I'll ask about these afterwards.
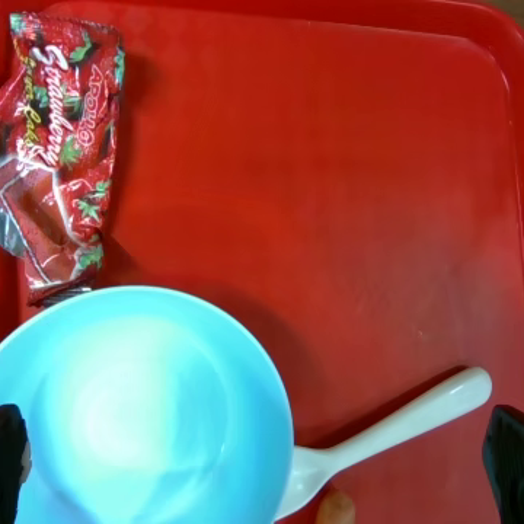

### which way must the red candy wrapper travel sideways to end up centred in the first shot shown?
right

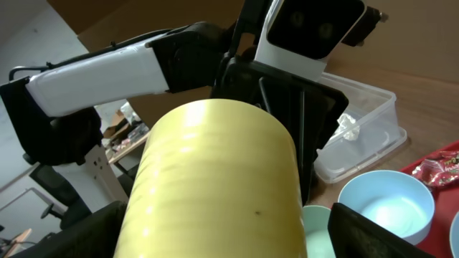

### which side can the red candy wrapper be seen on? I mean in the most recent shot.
right

